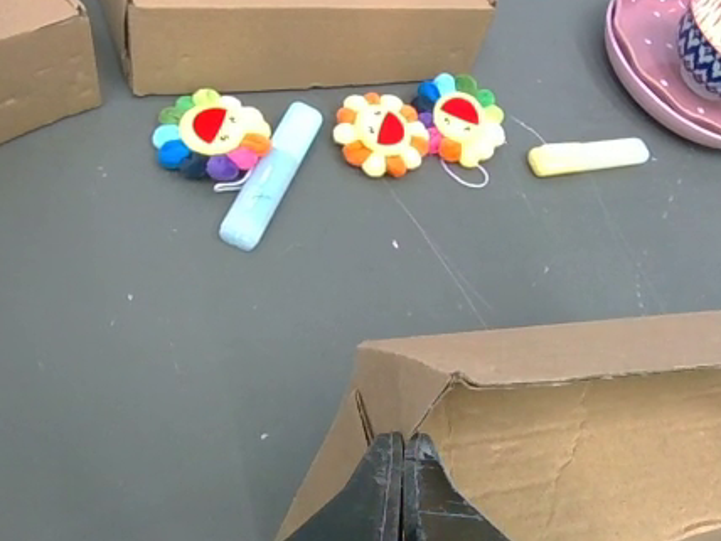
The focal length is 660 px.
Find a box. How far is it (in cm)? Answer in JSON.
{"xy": [194, 24], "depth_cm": 38.9}
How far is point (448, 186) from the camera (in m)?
0.473
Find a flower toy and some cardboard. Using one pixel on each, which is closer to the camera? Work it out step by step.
Flower toy: at (381, 137), depth ≈ 44.5 cm
Cardboard: at (635, 449), depth ≈ 19.8 cm
Compare the depths: 19.8 < 44.5
Closer: cardboard
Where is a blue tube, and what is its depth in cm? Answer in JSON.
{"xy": [246, 221], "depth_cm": 38.8}
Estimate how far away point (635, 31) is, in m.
0.595
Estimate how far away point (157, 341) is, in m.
0.354
